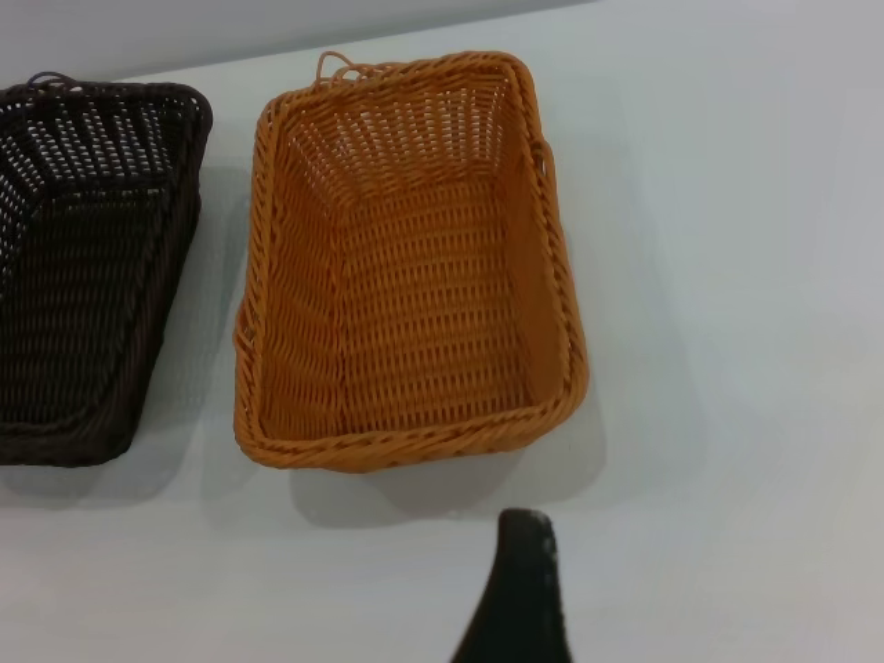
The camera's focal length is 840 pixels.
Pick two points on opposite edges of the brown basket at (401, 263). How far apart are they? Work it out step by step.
Actual size ≈ 19.9 cm
Opposite edges: (247, 262), (569, 262)
Apparent size = 569 − 247 = 322 px
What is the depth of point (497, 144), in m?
0.61
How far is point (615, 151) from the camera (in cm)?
63.4
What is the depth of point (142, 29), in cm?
80.3
